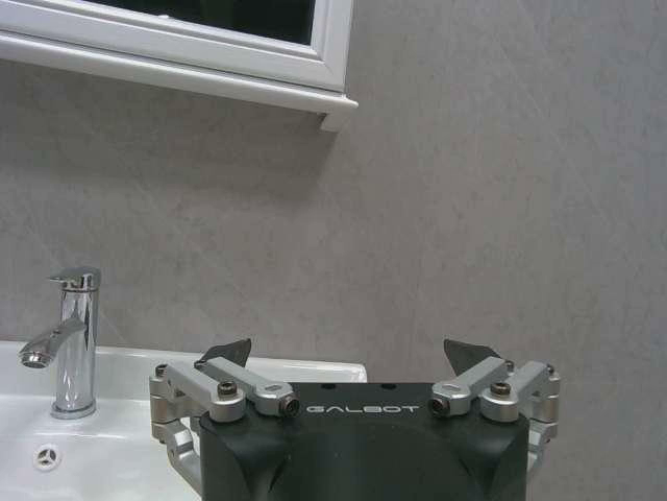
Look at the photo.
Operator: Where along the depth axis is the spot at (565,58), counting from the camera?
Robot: 70 centimeters
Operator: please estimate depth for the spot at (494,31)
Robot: 68 centimeters
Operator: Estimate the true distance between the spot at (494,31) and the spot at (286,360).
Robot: 64 centimeters
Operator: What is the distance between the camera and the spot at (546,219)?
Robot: 71 centimeters
